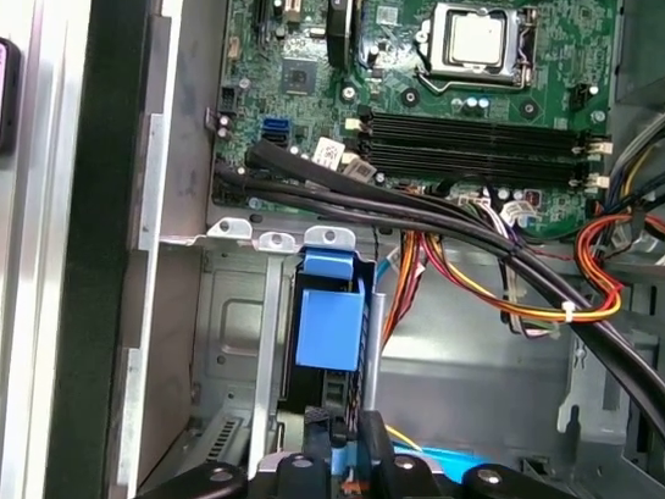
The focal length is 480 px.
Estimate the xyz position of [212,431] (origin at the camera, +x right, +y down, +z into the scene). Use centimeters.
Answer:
(-7.1, 10.8, 28.5)

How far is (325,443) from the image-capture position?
166mm

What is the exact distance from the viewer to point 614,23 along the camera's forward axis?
307 mm

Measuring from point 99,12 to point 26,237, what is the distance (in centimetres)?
23.1

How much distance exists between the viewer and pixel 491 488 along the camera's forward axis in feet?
0.327

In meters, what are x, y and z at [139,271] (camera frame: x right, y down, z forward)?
(-0.062, 0.007, 0.154)

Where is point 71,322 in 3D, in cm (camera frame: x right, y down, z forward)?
(-8.1, 2.3, 14.7)

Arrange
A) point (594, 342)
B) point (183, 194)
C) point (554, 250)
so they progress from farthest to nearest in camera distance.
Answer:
point (554, 250), point (183, 194), point (594, 342)

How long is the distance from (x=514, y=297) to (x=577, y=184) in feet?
0.319

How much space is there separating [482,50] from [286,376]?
9.48 inches

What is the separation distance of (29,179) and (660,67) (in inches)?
15.75

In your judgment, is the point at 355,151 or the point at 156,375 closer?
the point at 156,375

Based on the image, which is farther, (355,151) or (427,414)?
(427,414)

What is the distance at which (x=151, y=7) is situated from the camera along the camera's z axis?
5.88 inches

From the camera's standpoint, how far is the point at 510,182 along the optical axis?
300mm

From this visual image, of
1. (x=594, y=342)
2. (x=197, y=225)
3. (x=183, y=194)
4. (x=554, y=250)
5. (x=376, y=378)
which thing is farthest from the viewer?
(x=554, y=250)

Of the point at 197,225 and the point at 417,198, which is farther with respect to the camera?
the point at 197,225

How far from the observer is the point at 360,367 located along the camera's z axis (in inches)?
6.95

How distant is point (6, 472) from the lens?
0.321m

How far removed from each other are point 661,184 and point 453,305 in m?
0.143

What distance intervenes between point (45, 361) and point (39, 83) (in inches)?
7.49

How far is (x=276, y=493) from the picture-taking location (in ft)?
0.322

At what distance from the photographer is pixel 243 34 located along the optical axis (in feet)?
0.994
